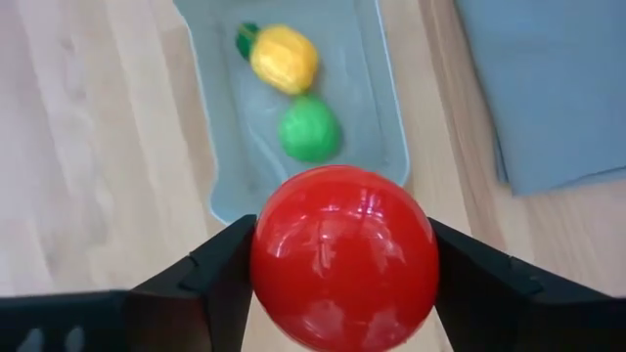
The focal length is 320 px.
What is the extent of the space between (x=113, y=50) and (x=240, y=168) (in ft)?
0.582

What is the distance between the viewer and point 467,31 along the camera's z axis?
0.837 ft

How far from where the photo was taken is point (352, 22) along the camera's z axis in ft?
0.885

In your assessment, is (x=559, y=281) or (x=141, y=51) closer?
(x=559, y=281)

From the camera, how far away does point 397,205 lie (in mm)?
79

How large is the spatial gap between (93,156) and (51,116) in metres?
0.062

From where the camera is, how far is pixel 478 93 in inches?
10.26

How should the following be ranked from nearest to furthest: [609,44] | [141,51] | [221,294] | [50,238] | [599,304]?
[599,304] < [221,294] < [609,44] < [141,51] < [50,238]

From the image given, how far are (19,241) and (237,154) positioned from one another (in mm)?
266

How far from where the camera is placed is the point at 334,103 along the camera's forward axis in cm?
27.7

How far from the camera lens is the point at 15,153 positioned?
329 millimetres

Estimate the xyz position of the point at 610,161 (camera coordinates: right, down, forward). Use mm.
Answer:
(223, -13, 237)

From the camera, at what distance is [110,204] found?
1.041ft

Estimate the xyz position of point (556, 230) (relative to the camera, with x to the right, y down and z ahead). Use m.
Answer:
(0.198, 0.042, 0.258)

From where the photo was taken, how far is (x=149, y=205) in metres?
0.311

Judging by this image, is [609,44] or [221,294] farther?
[609,44]

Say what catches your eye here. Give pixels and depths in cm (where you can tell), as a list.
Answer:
- clear bluish tupperware (392, 116)
- green ball (308, 129): 23.7 cm
- red ball (341, 256): 7.3 cm

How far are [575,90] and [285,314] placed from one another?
28.1 centimetres
